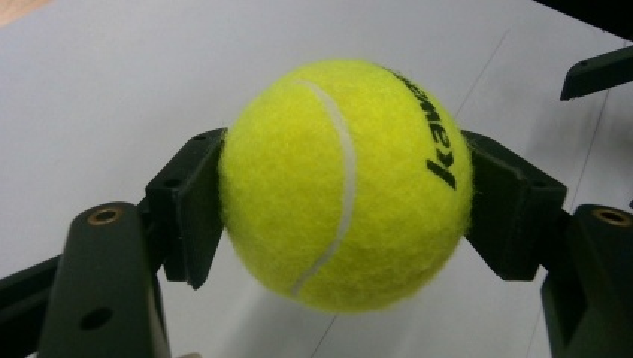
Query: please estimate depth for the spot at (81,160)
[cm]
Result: 18.9
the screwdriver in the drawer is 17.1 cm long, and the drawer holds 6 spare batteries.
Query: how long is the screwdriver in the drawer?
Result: the screwdriver is 17.1 cm long.
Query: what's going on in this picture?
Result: a black gripper is holding a yellow tennis ball with black lettering over a pale, whitish surface.
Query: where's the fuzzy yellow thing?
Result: between the two black gripper jaws
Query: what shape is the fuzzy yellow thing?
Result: round, like a sphere
